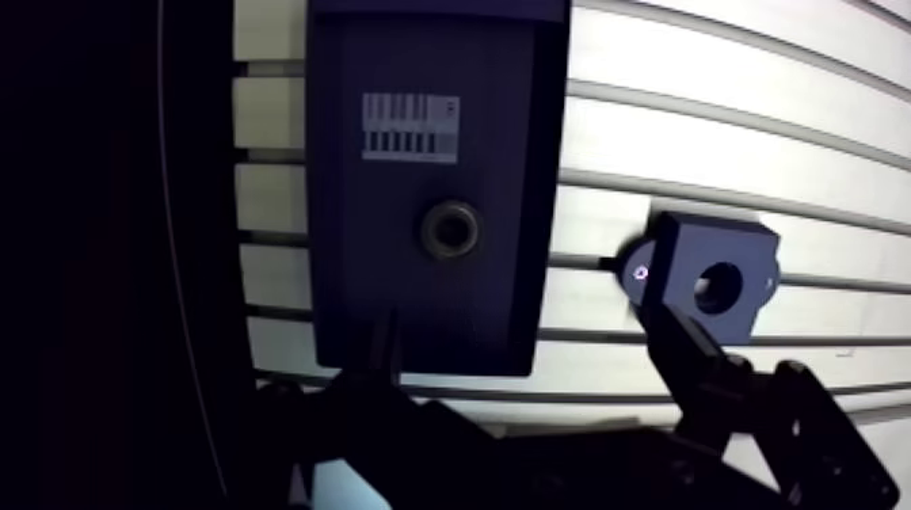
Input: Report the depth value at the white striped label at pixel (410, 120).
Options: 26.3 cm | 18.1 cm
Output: 26.3 cm
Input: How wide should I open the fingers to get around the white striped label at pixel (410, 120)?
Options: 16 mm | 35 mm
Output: 35 mm
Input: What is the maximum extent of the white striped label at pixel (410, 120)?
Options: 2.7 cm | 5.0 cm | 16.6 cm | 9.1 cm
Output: 5.0 cm
